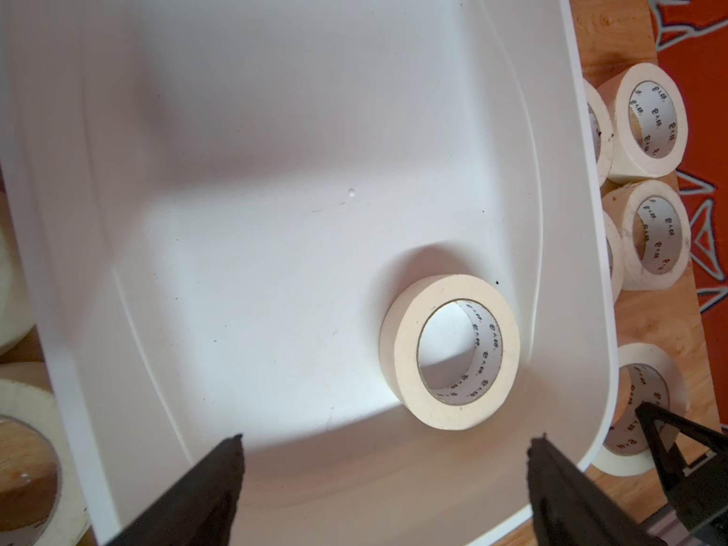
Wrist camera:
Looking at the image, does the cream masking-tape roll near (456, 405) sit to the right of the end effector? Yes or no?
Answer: yes
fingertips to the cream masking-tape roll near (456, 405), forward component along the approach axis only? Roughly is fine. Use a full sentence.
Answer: The cream masking-tape roll near (456, 405) lies ahead of the gripper tips, along the gripper axis, by 12 cm.
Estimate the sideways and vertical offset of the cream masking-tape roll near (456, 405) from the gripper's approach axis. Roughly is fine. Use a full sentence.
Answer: In the gripper's own frame, pointing the fingers straight at the cream masking-tape roll near (456, 405) calls for a shift of 6 cm to the right and 11 cm down.
